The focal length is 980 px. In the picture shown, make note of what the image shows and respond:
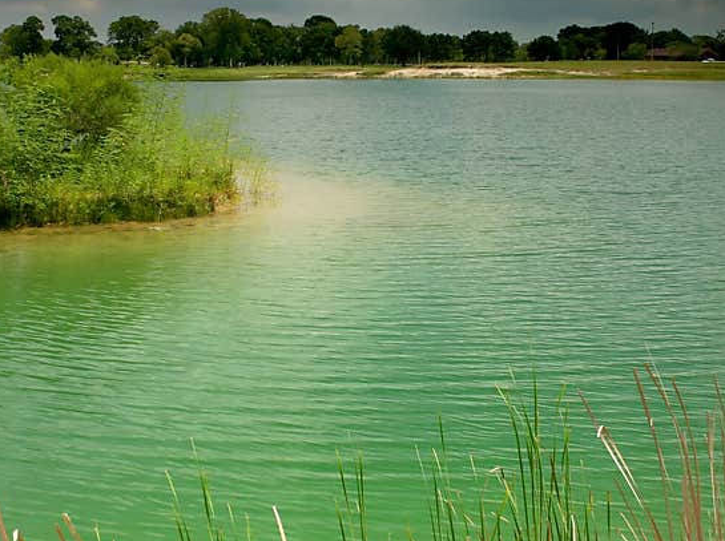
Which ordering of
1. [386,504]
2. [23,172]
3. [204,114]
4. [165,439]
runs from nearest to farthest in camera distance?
[386,504], [165,439], [23,172], [204,114]

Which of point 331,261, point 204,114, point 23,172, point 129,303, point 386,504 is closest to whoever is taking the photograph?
point 386,504

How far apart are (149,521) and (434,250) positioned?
358 inches

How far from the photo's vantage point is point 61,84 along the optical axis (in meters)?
18.2

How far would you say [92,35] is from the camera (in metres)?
34.4

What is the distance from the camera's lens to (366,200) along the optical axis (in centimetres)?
2030

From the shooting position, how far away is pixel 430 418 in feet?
25.1

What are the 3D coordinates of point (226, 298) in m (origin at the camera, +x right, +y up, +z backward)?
(-1.65, -0.34, -11.92)

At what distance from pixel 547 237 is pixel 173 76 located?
952 centimetres

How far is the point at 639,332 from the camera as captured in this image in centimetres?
1000

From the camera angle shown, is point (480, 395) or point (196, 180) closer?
point (480, 395)

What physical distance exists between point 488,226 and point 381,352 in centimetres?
775

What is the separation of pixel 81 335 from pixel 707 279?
764cm

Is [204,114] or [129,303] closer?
[129,303]

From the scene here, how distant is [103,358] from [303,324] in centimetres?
217

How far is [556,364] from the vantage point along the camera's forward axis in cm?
890

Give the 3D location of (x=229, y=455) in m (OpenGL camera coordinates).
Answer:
(-0.96, -1.33, -7.02)

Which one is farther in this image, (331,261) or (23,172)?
(23,172)

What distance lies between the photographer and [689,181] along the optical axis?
886 inches

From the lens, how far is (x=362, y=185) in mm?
22746

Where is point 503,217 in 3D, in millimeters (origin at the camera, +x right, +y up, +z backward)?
(2513, 948, -17694)

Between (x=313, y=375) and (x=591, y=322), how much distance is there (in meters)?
3.31

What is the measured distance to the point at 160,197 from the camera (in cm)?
1785
